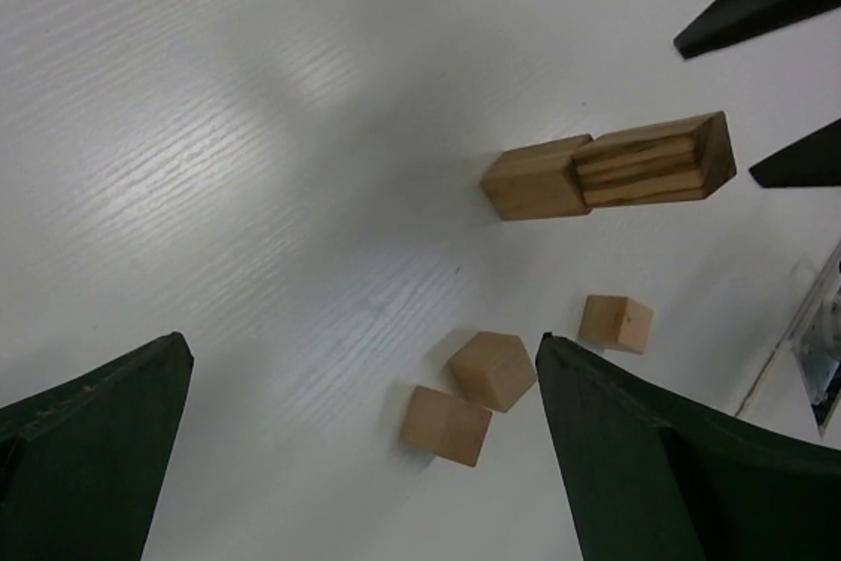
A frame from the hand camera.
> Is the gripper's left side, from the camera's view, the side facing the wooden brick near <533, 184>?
no
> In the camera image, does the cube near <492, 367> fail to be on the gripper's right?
no
